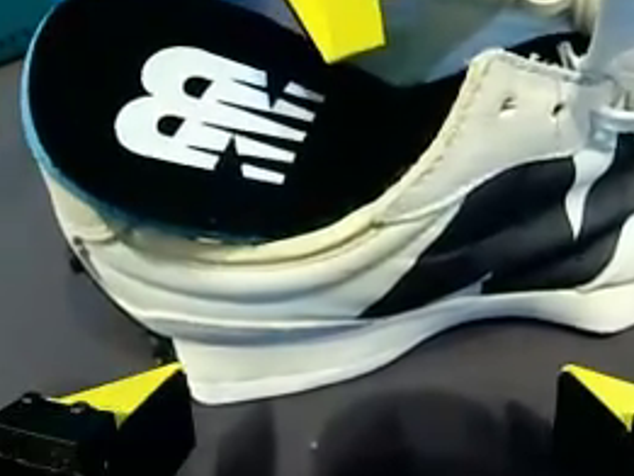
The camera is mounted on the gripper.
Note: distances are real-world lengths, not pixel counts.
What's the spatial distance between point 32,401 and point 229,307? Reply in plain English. About 6.1 cm.
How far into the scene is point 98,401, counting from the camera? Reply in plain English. Depth: 9.1 cm.
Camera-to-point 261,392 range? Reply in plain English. The camera is 17.7 cm from point 261,392.
